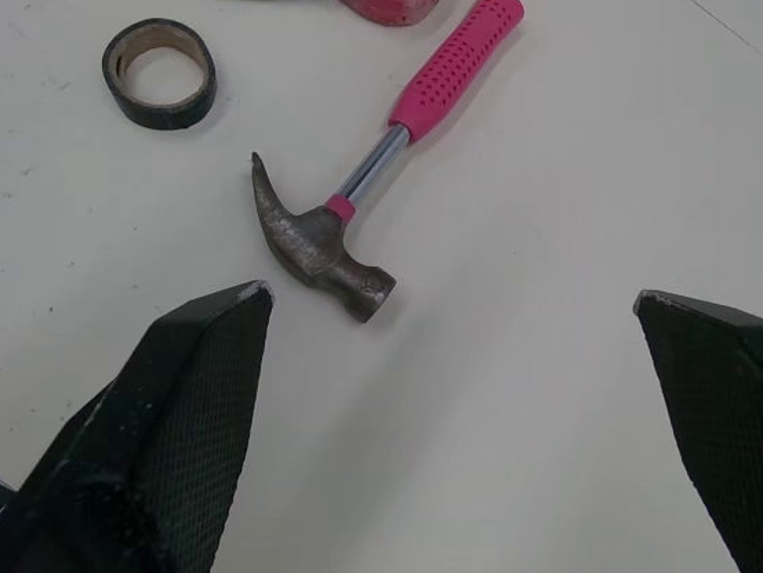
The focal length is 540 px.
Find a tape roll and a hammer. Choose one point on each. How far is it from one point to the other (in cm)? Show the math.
Tape roll: at (151, 33), depth ≈ 21.2 cm
Hammer: at (304, 240), depth ≈ 19.6 cm
Difference in the image plane ≈ 10.5 cm
Depth difference = 21.2 − 19.6 = 1.6 cm
Total distance = √(difference in the image plane² + depth difference²) = √(10.5² + 1.6²) = 10.6 cm
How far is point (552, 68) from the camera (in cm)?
27.2
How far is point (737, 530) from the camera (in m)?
0.073
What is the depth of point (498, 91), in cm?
25.7
